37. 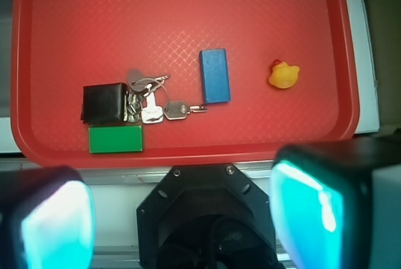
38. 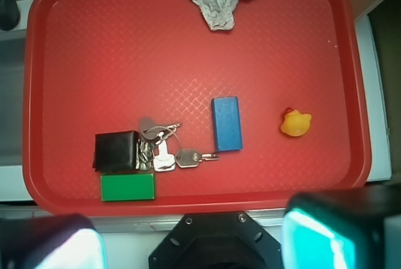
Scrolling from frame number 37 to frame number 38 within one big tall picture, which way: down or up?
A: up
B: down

A

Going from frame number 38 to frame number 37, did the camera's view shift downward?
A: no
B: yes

B

